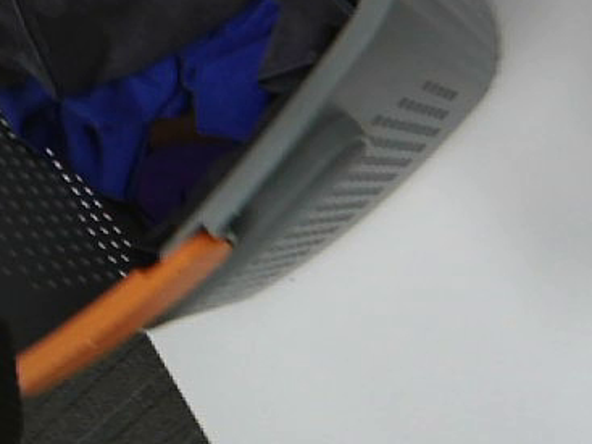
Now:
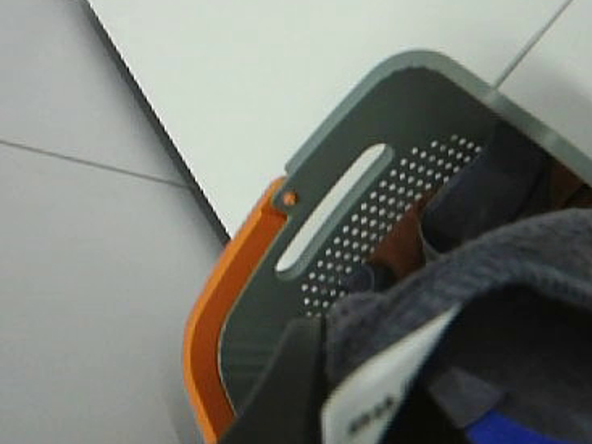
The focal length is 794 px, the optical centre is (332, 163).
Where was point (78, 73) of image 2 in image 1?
out of view
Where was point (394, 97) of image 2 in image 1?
out of view
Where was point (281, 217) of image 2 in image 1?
out of view
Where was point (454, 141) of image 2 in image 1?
out of view
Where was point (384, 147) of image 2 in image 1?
out of view
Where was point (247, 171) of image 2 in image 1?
out of view
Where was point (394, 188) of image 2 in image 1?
out of view
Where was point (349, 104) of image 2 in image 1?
out of view
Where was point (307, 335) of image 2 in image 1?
on the gripper
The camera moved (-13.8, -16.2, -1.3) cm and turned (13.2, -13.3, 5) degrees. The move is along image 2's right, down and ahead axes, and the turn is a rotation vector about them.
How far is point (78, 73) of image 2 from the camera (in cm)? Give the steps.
In image 1: out of view, so can't triangulate
Depth: about 87.8 cm
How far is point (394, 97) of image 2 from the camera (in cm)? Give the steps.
In image 1: out of view, so can't triangulate
Depth: about 45.9 cm
